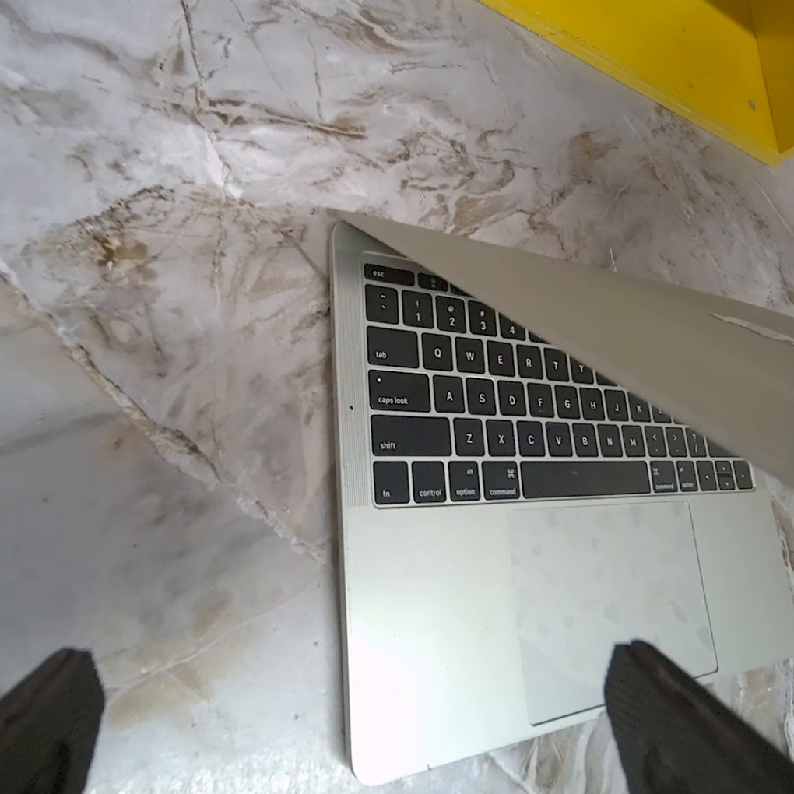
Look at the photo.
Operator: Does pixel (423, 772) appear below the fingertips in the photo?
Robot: yes
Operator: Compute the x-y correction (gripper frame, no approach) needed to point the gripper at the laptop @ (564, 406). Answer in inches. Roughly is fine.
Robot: 4 right, then 2 down
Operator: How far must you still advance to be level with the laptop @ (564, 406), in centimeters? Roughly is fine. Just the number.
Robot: 18
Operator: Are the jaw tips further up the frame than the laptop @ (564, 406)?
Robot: no
